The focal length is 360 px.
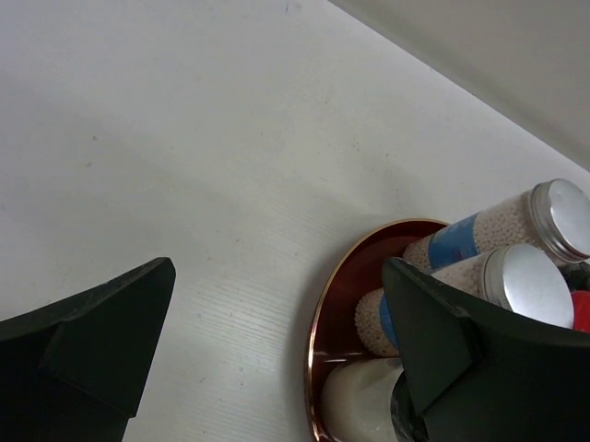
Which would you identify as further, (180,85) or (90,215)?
(180,85)

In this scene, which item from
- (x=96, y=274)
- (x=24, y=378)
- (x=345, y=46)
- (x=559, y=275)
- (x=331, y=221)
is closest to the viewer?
(x=24, y=378)

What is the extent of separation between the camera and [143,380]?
12.2 centimetres

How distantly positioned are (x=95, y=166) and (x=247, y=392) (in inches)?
8.22

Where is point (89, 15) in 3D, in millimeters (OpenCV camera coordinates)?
(-181, -193, 325)

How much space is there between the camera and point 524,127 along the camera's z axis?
0.574m

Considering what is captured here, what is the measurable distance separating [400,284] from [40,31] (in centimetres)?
35.5

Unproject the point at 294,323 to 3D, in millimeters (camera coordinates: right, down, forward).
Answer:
(5, 81, 298)

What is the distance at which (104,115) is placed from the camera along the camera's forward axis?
0.972 ft

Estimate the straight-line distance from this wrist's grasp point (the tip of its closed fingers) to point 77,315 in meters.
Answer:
0.078

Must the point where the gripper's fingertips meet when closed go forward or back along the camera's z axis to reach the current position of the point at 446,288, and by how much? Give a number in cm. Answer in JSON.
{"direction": "back", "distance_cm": 4.5}

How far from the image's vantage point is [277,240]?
31.9cm

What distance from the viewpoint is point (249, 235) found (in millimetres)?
310

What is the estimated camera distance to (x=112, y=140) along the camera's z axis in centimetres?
29.1

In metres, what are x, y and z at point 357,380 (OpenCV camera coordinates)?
(0.048, 0.109, 0.251)

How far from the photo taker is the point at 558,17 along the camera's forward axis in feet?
1.487

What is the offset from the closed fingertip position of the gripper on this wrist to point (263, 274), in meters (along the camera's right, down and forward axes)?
(-0.016, 0.024, 0.153)

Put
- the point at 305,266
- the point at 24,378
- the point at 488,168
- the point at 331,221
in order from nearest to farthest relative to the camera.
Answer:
1. the point at 24,378
2. the point at 305,266
3. the point at 331,221
4. the point at 488,168

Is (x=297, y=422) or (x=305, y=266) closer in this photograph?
(x=297, y=422)

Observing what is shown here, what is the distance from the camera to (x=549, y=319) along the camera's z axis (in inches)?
7.66

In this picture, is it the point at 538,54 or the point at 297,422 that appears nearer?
the point at 297,422

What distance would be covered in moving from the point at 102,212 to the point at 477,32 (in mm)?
533

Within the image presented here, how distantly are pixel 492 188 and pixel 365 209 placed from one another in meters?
0.221

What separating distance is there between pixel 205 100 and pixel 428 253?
253 millimetres

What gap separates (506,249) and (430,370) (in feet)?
0.450

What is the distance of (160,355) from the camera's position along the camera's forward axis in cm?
25.0

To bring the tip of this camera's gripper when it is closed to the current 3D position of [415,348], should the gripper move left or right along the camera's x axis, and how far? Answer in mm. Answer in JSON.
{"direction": "right", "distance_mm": 44}
